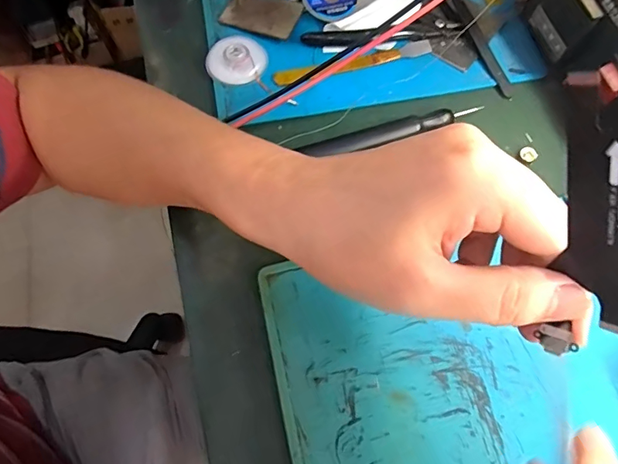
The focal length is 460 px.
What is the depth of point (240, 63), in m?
0.336
